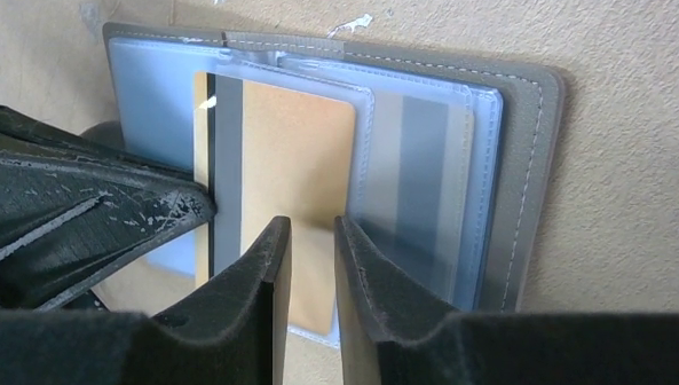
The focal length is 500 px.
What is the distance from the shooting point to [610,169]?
11.0 centimetres

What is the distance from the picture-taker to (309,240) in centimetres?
15.8

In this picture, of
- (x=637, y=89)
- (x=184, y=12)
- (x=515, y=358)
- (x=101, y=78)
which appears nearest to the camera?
(x=515, y=358)

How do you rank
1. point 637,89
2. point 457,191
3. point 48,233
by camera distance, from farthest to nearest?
point 48,233 → point 457,191 → point 637,89

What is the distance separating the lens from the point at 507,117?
0.115m

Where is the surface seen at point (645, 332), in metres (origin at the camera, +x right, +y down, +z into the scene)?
(0.020, 0.009, 0.034)

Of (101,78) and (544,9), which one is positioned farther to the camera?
(101,78)

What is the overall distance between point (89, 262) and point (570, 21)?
151 millimetres

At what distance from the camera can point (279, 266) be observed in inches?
4.41

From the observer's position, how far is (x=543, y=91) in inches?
4.30

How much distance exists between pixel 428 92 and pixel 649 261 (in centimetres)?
6.2

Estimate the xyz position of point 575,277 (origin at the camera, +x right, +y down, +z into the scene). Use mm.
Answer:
(57, 21, 124)

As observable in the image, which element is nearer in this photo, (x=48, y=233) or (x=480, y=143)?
(x=480, y=143)

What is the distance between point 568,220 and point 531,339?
9.5 centimetres

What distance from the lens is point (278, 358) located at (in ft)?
0.374

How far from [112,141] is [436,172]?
0.152 metres

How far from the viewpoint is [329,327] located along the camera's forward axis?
6.77 inches

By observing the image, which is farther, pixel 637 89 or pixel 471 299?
pixel 471 299

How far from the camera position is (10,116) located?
0.510 ft

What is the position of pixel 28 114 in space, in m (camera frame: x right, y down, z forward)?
(-0.180, -0.045, 0.276)

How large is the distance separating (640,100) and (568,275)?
4.5 cm

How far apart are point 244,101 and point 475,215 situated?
0.245 ft

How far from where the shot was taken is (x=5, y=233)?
148 mm
